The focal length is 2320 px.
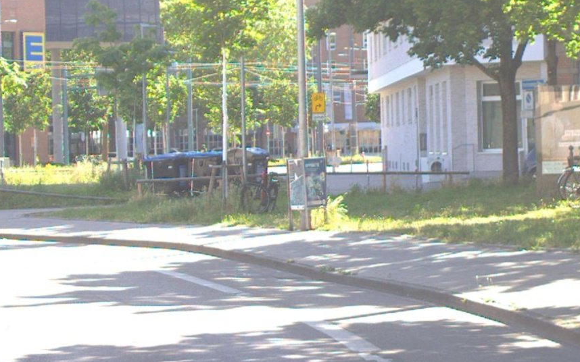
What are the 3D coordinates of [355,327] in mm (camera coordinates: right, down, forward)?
(582, 1290, 20533)

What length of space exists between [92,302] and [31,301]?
65 centimetres

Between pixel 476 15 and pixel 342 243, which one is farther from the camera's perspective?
pixel 476 15

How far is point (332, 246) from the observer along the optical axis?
112ft

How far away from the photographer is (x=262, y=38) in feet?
160

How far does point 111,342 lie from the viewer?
18885 mm

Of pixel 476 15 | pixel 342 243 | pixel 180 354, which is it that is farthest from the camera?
pixel 476 15

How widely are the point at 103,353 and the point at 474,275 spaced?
9.11 meters

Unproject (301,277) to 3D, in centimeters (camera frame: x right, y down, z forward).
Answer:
(14, 121, 2916)

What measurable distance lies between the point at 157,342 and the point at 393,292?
7558 mm

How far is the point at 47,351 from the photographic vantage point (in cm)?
1808

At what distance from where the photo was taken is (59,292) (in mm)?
26017

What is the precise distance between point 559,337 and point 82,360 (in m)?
4.51

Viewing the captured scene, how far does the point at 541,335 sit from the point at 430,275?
725 cm

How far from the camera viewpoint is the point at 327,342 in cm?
1902

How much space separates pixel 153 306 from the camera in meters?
23.6

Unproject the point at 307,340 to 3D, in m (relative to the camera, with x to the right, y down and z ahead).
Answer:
(0.15, 1.33, 19.33)

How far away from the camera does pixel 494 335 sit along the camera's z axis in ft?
65.2

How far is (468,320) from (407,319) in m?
0.58

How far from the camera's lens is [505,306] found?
74.7 feet

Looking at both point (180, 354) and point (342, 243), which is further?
point (342, 243)

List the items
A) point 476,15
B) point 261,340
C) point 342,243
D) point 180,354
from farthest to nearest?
point 476,15
point 342,243
point 261,340
point 180,354
